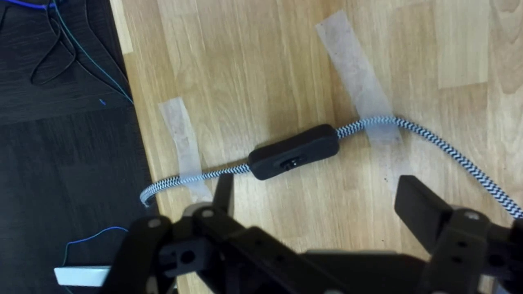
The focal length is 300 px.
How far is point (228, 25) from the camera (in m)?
0.191
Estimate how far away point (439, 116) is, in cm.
18.2
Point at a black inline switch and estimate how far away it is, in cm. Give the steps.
Location: (309, 147)
Endpoints: (250, 167), (337, 136)
Apparent size = sqrt((337 - 250)^2 + (167 - 136)^2) = 92 px
Real size: about 5.6 cm
Distance = focal length * real size / apparent size = 300 * 5.6 / 92 = 18.3 cm
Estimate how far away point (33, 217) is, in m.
1.207
